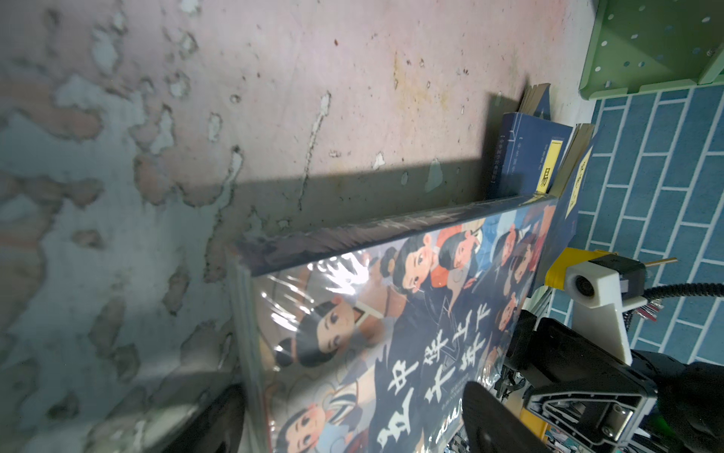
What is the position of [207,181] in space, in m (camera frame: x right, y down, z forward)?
(-0.043, -0.018, 0.075)

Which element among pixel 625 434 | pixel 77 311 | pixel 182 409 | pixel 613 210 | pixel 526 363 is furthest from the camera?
pixel 613 210

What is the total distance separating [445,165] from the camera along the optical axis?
0.166m

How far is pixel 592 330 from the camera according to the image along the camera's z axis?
22.0cm

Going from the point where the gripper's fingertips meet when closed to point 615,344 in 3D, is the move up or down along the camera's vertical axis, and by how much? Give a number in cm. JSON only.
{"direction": "down", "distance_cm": 2.3}

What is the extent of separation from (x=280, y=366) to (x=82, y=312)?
0.050 meters

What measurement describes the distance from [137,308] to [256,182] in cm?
4.7

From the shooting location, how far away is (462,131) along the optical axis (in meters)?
0.172

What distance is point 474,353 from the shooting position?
0.601ft

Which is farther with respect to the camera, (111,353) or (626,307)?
(626,307)

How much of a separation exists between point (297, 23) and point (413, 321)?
0.114m

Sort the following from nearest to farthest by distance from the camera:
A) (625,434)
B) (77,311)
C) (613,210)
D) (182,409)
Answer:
(77,311) → (182,409) → (625,434) → (613,210)

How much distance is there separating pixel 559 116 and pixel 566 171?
0.423 feet

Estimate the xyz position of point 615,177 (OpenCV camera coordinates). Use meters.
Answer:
(0.598, -0.149, 0.578)

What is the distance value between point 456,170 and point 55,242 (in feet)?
0.625

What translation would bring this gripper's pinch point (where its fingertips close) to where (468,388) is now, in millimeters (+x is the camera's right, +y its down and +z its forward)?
(41, -5, -6)

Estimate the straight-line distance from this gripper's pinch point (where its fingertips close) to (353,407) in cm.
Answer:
1.3

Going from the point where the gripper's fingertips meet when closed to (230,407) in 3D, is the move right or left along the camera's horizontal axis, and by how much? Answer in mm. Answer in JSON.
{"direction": "left", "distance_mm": 38}

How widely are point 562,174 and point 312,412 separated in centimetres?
32.1

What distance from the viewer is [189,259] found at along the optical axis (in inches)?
3.00

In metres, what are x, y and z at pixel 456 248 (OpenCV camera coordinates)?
(0.051, 0.001, 0.123)

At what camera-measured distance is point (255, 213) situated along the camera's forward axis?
0.087 m

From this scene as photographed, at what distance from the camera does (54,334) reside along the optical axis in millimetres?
60

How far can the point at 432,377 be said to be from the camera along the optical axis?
5.75 inches

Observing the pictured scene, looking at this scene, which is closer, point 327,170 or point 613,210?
point 327,170

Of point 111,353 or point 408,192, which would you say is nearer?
point 111,353

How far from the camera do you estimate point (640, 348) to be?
58.7cm
